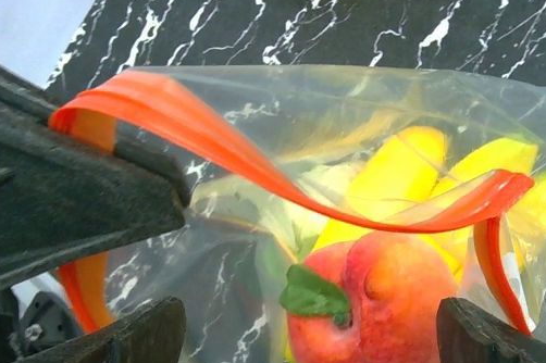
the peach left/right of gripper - Right
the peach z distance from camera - 16.0 cm
